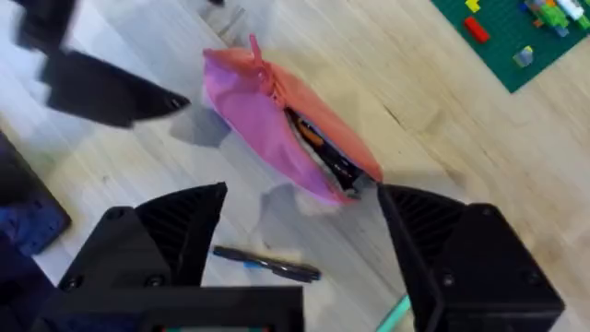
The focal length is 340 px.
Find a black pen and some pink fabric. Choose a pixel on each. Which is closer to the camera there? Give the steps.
Black pen: pixel (301, 272), depth: about 38.5 cm
Pink fabric: pixel (251, 87), depth: about 33.1 cm
Depths: 33.1 < 38.5
Answer: pink fabric
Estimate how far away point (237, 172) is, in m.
0.405
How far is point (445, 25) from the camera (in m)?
0.387
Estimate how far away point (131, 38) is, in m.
0.421
